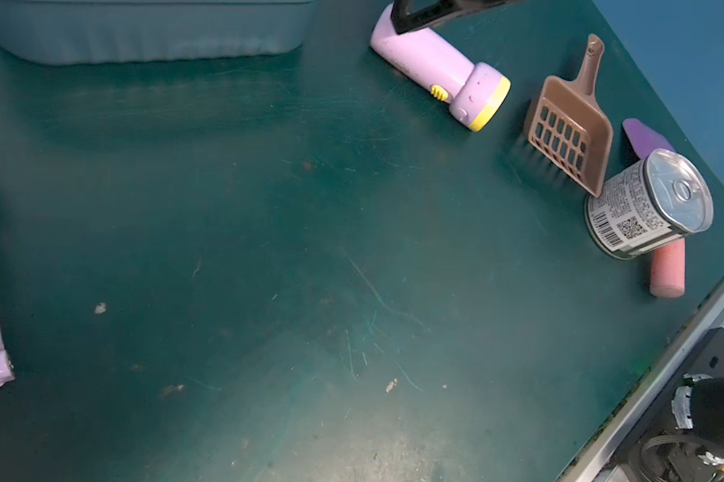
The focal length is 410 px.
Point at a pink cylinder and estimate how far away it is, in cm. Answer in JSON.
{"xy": [667, 270], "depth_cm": 36.8}
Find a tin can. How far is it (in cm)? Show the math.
Location: (652, 205)
Edge pixels: (631, 165), (663, 246)
Size in the image = sqrt((663 - 631)**2 + (246 - 165)**2) = 87 px
Physical size ~ 6.9 cm
Distance from the camera = focal length * physical size / size in the image = 410 * 6.9 / 87 = 32.5 cm
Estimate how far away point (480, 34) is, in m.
0.40
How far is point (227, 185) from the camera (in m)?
0.27
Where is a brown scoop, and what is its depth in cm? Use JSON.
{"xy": [570, 136], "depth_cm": 38.7}
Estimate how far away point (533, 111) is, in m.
0.37
